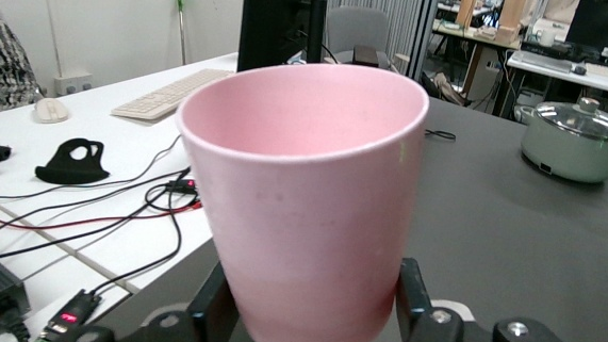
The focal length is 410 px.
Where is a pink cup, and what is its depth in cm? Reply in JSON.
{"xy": [330, 174], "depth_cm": 8.6}
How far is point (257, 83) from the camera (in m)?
0.14
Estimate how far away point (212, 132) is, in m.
0.12
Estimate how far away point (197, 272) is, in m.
0.62
